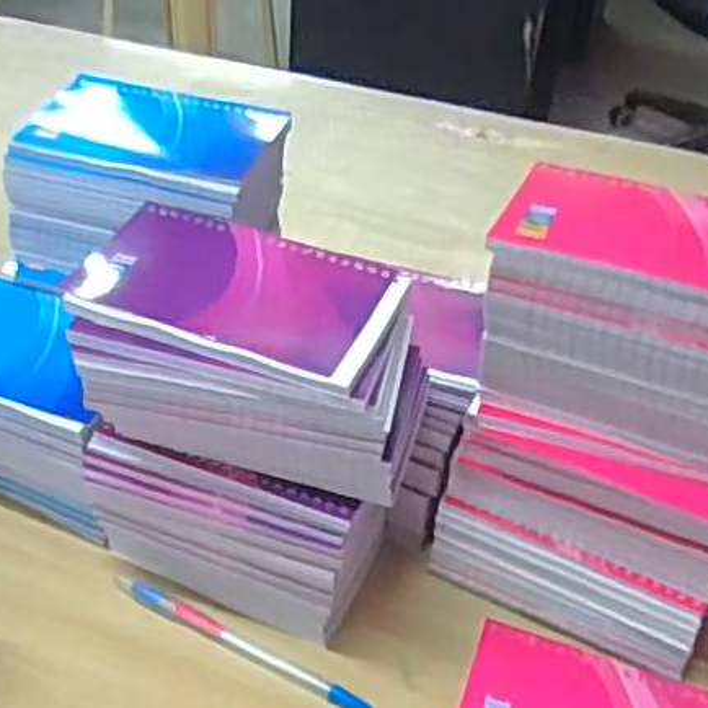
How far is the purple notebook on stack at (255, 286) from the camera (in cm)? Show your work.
Endpoints: (91, 253), (385, 339)
True size ≈ 13.2 cm
Size in the image = sqrt((385 - 91)^2 + (339 - 253)^2) = 306 px
Focal length ≈ 980 px
Distance = focal length * true size / size in the image = 980 * 13.2 / 306 = 42.3 cm
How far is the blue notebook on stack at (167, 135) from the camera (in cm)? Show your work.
Endpoints: (10, 145), (289, 114)
True size ≈ 14.9 cm
Size in the image = sqrt((289 - 10)^2 + (145 - 114)^2) = 281 px
Distance = focal length * true size / size in the image = 980 * 14.9 / 281 = 52.0 cm
